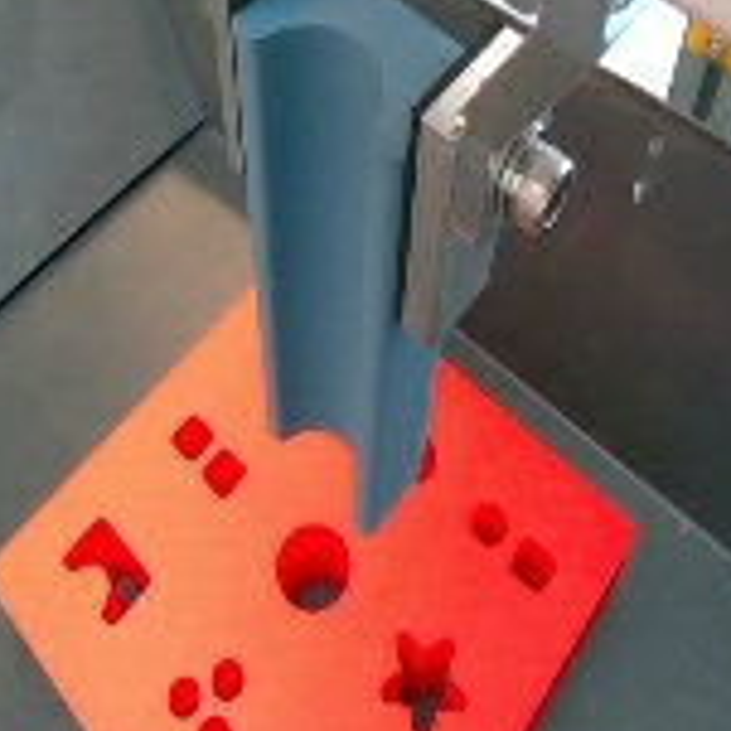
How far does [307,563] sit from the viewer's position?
390mm

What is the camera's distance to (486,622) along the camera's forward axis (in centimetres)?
35.2

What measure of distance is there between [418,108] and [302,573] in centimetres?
30.3

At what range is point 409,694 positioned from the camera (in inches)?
14.63

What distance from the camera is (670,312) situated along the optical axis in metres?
0.381

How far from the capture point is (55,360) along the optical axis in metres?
0.481

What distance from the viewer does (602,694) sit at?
38.8 centimetres

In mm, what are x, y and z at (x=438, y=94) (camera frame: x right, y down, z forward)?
(10, -30, 112)

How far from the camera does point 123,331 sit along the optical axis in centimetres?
49.2

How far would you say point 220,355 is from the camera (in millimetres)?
422

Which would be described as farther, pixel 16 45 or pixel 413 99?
pixel 16 45

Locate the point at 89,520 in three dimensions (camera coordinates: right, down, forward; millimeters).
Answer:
(-140, 59, 373)

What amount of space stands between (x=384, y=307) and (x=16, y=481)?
0.375 m

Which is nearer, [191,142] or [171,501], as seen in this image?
[171,501]

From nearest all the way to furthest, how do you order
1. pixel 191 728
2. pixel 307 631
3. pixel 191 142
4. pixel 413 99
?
pixel 413 99, pixel 191 728, pixel 307 631, pixel 191 142

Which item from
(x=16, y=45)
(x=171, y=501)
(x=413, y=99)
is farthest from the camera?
(x=16, y=45)

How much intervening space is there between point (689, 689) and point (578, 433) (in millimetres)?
122

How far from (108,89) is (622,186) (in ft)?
1.224

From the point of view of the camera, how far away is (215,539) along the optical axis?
370mm

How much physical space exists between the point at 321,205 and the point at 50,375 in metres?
0.381

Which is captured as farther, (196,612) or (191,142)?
(191,142)

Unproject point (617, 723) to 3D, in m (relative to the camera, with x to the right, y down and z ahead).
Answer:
(0.124, 0.133, 0.382)

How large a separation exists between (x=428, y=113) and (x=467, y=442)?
29.7 centimetres
